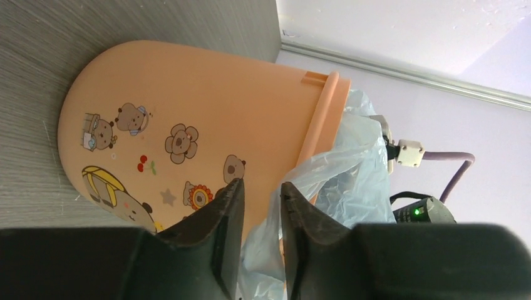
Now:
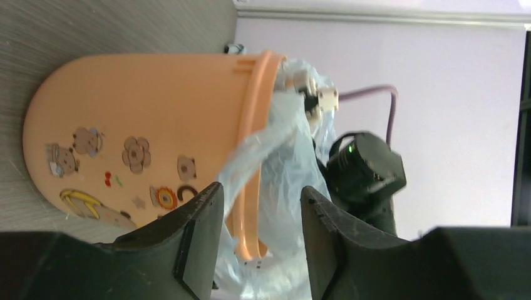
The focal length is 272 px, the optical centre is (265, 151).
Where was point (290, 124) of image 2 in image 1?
[361, 146]
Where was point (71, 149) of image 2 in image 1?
[112, 123]
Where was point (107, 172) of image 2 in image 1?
[143, 156]
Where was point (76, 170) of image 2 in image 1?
[109, 147]
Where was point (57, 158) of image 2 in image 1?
[94, 129]
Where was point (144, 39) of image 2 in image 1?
[198, 42]
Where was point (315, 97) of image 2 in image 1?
moved
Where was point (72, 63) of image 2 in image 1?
[133, 42]
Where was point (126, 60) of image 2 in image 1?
[189, 50]
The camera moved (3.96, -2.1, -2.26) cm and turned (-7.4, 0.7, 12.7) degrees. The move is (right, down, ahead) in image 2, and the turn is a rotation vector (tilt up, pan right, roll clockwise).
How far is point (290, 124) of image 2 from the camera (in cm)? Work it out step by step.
Match in image 1: (361, 146)
Lens distortion: small
With the camera's turn undone = (361, 146) rotated by (7.4, -0.7, -12.7) degrees = (351, 90)
Parallax in x = 351 - 290 = 61 px
Pixels from centre = 351 - 265 = 86 px
Depth = (focal length · move right - pixels from centre · move ahead) / parallax = (272 · 3.96 - 86 · (-2.26)) / 61 = (1077.12 - (-194.36)) / 61 = 1271.48 / 61 = 20.8 cm
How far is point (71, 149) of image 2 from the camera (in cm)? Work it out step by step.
Match in image 1: (112, 123)
Lens distortion: small
With the camera's turn undone = (112, 123) rotated by (7.4, -0.7, -12.7) degrees = (99, 123)
Parallax in x = 99 - 71 = 28 px
Pixels from centre = 99 - 265 = -166 px
Depth = (focal length · move right - pixels from centre · move ahead) / parallax = (272 · 3.96 - (-166) · (-2.26)) / 28 = (1077.12 - 375.16) / 28 = 701.96 / 28 = 25.1 cm
